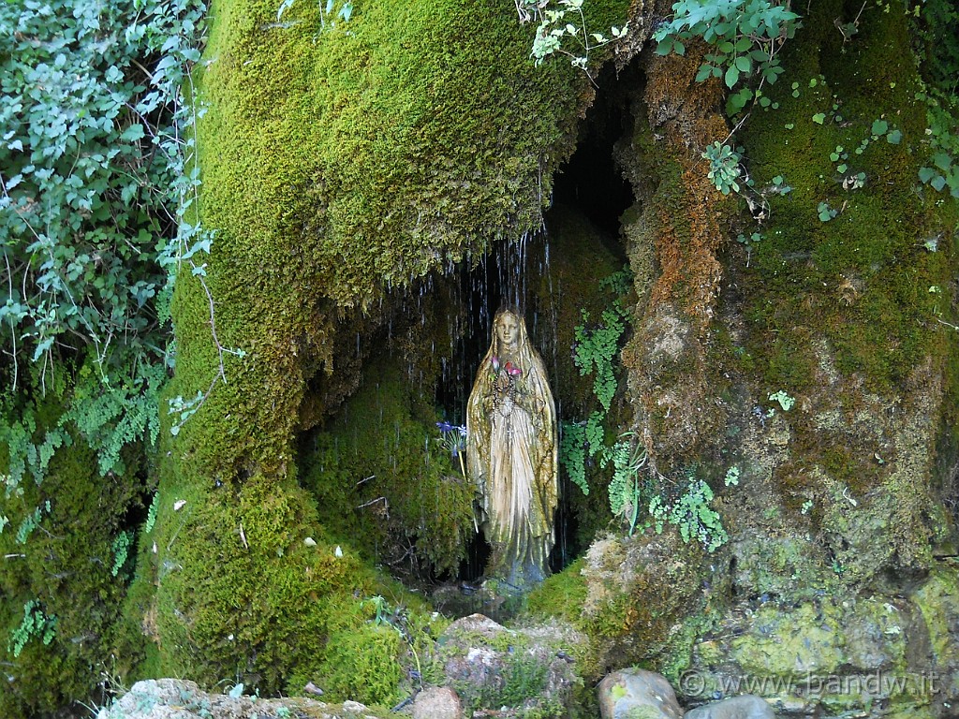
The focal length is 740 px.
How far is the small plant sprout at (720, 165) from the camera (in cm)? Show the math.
Edge pixels: (716, 140), (731, 193)
True size: about 28.3 cm
Size in the image = sqrt((731 - 716)^2 + (193 - 140)^2) = 55 px
Depth = focal length * true size / size in the image = 740 * 28.3 / 55 = 380.8 cm
